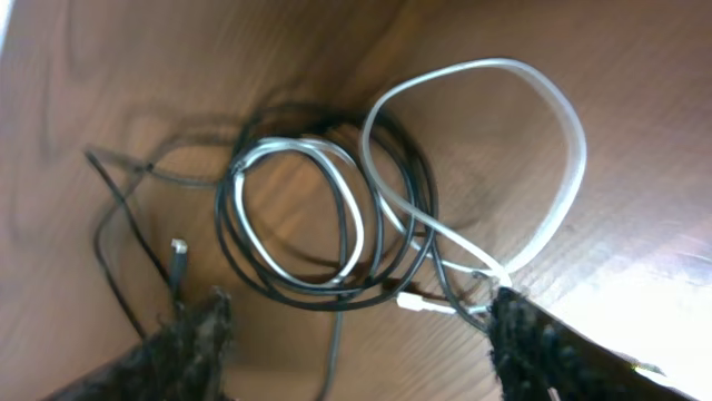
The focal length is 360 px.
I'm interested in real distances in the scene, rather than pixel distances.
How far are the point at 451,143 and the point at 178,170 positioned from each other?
0.702ft

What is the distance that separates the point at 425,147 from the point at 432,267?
0.244ft

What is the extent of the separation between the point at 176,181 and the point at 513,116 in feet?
0.830

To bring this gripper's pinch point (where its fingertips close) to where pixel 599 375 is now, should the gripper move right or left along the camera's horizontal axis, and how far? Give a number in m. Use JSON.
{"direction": "right", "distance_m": 0.041}

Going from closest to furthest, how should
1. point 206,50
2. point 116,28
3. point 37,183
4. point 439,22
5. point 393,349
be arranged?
point 439,22 < point 393,349 < point 206,50 < point 116,28 < point 37,183

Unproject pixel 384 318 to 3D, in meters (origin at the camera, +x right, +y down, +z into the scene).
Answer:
(0.021, 0.080, 0.242)

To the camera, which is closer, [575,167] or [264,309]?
[575,167]

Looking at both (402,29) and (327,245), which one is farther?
(327,245)

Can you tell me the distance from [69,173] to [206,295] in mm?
187

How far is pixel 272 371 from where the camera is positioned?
28.4cm

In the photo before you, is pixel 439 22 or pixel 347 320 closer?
pixel 439 22

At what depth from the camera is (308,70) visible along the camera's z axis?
237 mm

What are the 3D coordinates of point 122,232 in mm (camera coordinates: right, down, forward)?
(-209, 30, 326)

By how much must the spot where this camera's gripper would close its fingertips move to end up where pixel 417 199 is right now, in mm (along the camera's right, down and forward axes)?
(40, -34, 125)

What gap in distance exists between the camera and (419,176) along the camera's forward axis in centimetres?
22.0

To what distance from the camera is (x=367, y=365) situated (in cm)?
25.2

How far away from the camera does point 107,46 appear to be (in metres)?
0.300

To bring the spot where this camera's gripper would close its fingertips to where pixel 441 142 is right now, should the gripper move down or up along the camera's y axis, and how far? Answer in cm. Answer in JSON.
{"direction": "up", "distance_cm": 6.8}

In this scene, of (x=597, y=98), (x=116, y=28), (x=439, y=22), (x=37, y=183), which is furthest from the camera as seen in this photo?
(x=37, y=183)

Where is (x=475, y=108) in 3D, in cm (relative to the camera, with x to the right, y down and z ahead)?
(6.9, -5.1, 20.3)

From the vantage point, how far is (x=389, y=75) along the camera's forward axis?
8.59 inches

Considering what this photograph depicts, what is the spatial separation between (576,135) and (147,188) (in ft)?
1.039

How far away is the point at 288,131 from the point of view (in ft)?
0.816

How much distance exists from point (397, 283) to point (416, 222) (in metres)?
0.043

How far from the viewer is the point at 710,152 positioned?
16.8 centimetres

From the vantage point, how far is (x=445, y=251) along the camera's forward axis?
0.725 ft

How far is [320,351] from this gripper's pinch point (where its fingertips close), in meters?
0.188
